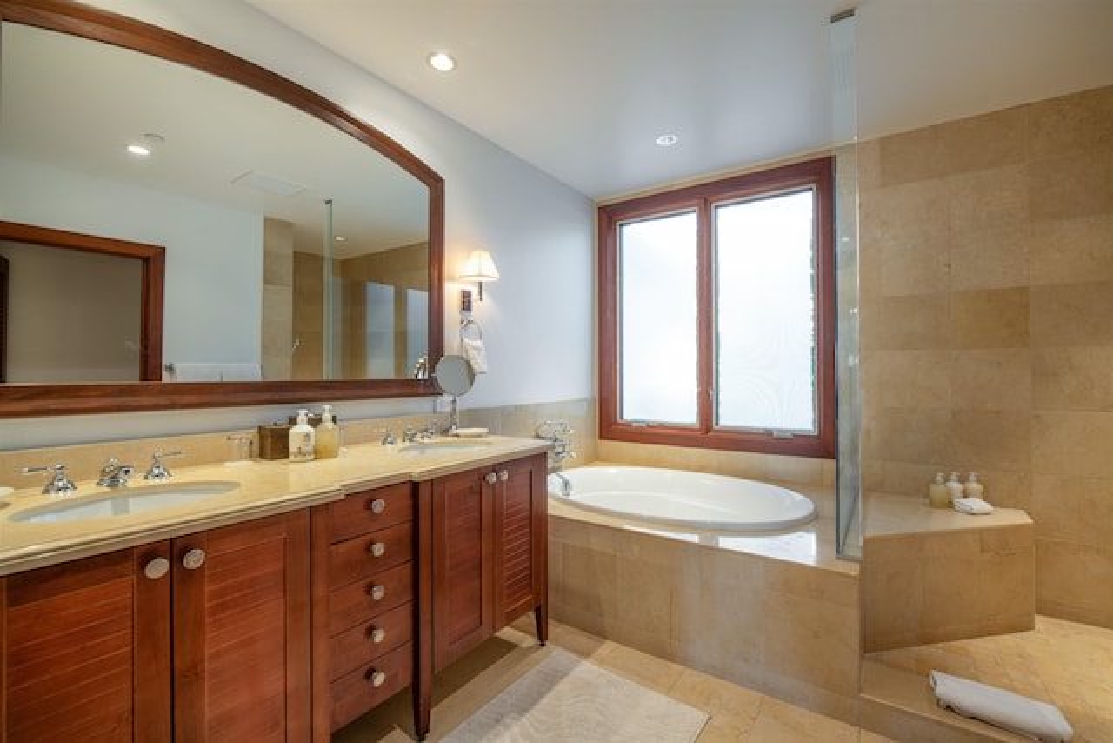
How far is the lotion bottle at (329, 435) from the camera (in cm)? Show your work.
Edges: (327, 405), (327, 459)
Real span ≈ 18.5 cm
Span in pixels = 459 - 405 = 54 px
Focal length ≈ 490 px
Distance from the camera = focal length × real span / span in pixels = 490 × 18.5 / 54 = 167.9 cm
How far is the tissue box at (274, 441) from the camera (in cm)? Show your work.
Edges: (274, 423), (274, 460)
Real span ≈ 12.4 cm
Span in pixels = 460 - 423 = 37 px
Distance from the camera = focal length × real span / span in pixels = 490 × 12.4 / 37 = 164.2 cm
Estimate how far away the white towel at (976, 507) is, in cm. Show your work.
Edges: (953, 506), (993, 506)
Real span ≈ 19.0 cm
Span in pixels = 993 - 953 = 40 px
Distance from the camera = focal length × real span / span in pixels = 490 × 19.0 / 40 = 232.8 cm
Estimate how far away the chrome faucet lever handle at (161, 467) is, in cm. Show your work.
Edges: (144, 479), (182, 451)
Real span ≈ 13.1 cm
Span in pixels = √((182 - 144)² + (479 - 451)²) = 47 px
Distance from the camera = focal length × real span / span in pixels = 490 × 13.1 / 47 = 136.6 cm
